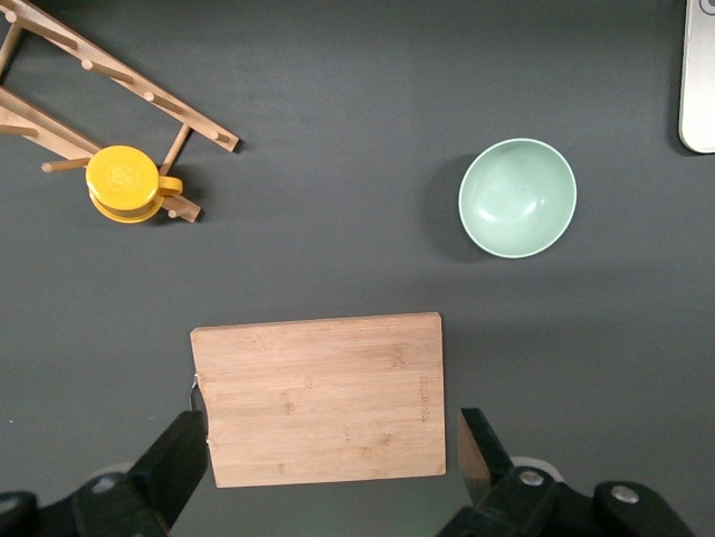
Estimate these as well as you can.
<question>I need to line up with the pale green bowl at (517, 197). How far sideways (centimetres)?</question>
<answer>20.2 centimetres right.</answer>
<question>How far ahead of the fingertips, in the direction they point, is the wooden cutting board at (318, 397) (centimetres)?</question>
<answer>Approximately 41.1 centimetres.</answer>
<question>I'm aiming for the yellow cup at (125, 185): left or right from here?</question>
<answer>Left.</answer>
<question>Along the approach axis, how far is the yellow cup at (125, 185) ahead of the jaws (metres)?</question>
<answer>Approximately 0.285 metres.</answer>
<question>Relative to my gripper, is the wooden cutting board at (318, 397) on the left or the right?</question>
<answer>Left.</answer>
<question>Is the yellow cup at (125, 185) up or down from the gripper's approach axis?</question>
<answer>Up.</answer>
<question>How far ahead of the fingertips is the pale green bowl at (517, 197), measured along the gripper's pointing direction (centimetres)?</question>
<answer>Approximately 37.7 centimetres.</answer>
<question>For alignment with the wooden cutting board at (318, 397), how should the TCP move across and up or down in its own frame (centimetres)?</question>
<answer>4.7 centimetres left, 14.3 centimetres down.</answer>
